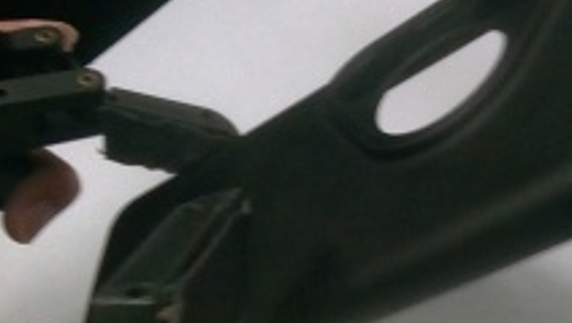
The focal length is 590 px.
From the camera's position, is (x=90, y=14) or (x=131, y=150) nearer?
(x=131, y=150)

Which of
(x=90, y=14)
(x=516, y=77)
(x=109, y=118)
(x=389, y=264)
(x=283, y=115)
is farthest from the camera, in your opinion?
(x=90, y=14)

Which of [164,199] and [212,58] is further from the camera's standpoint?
[212,58]

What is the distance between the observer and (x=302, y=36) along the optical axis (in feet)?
1.381

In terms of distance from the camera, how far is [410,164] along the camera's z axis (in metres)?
0.120

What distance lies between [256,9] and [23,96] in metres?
0.318

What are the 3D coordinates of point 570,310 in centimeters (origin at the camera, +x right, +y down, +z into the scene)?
(10.9, 5.7, 21.0)

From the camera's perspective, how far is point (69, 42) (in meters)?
0.200

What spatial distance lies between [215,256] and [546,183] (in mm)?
57

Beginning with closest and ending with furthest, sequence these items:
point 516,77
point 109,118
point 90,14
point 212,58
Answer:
point 516,77 < point 109,118 < point 212,58 < point 90,14

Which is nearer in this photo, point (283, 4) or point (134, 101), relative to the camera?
point (134, 101)

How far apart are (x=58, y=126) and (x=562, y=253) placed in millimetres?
190

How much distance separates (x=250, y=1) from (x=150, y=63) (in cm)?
9.3

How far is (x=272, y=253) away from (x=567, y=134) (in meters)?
0.071

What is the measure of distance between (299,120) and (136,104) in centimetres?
6.0

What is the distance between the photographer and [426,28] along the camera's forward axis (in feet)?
0.403

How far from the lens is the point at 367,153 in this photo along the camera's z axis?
0.429 feet

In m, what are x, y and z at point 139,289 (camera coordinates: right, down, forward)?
(-0.018, 0.016, 0.074)

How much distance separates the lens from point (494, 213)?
10.2cm

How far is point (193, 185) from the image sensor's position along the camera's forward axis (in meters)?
0.173

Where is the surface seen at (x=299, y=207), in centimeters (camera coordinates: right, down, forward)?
(0.4, 1.1, 13.9)

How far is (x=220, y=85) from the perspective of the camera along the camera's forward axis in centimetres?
42.0

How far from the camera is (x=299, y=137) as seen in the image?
0.477 feet
